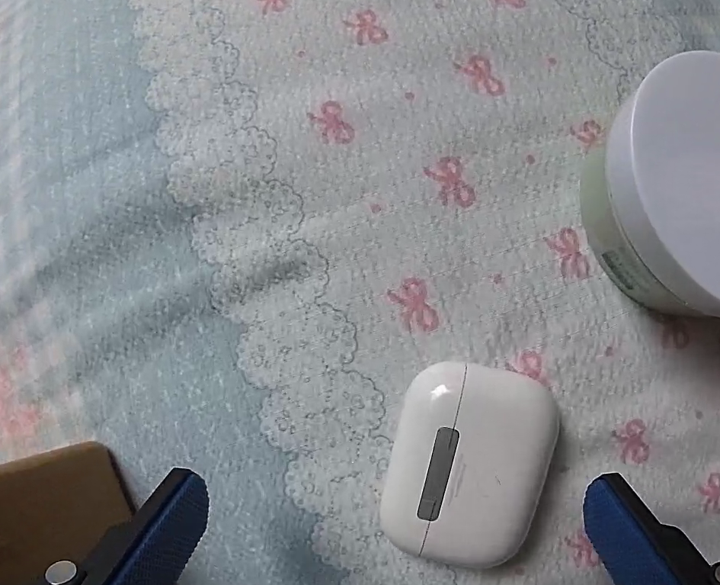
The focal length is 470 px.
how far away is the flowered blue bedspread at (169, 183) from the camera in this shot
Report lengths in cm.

The flowered blue bedspread at (169, 183) sits about 15.5 cm away.

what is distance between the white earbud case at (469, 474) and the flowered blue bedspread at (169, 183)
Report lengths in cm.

I'd say 13.8 cm.

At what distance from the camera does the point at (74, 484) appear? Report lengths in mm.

118 mm or so.

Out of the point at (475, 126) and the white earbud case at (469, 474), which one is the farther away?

The point at (475, 126) is the farther one.

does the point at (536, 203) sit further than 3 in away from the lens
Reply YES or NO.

YES.

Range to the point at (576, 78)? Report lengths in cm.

I'd say 14.3 cm.

